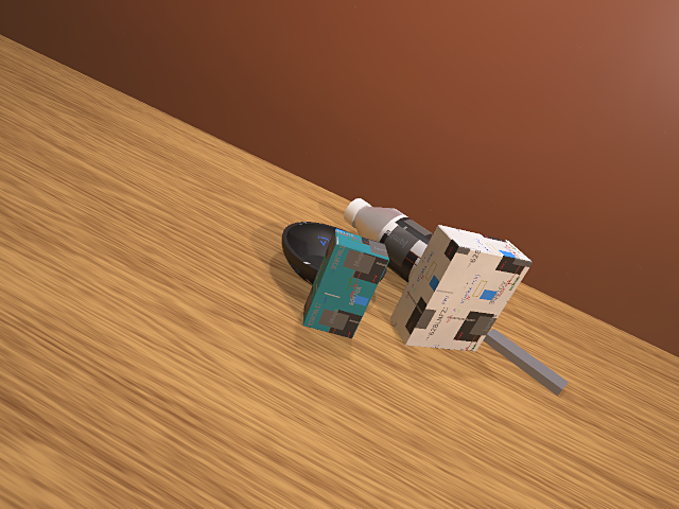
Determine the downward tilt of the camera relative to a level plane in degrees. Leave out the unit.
26
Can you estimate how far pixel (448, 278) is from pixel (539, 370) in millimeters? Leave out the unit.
130
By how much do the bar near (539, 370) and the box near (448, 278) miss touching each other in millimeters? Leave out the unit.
19
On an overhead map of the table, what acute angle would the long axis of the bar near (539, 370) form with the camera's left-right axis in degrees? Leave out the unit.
42
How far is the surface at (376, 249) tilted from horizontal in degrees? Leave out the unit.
1
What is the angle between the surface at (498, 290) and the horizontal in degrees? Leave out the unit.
90
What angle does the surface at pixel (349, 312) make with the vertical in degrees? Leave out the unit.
0
